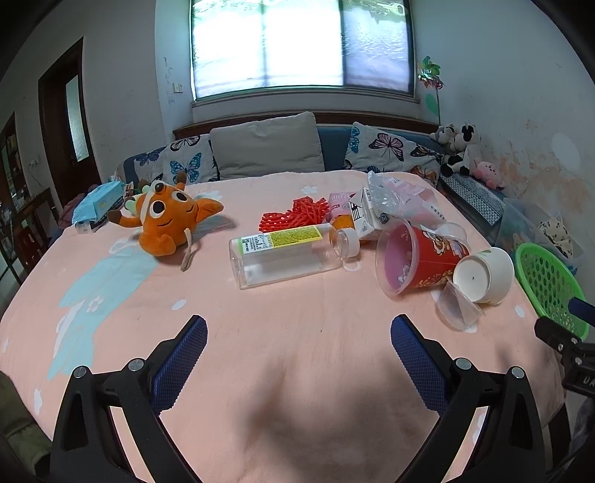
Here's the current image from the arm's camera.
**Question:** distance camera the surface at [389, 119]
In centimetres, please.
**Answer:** about 136 centimetres

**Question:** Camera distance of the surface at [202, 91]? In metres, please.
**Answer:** about 1.59 metres

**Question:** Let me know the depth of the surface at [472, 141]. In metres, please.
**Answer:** about 0.93 metres

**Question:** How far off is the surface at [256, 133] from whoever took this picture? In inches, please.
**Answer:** about 43 inches

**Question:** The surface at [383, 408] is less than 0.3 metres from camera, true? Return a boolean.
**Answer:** true

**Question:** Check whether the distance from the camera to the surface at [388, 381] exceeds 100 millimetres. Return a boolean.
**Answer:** true

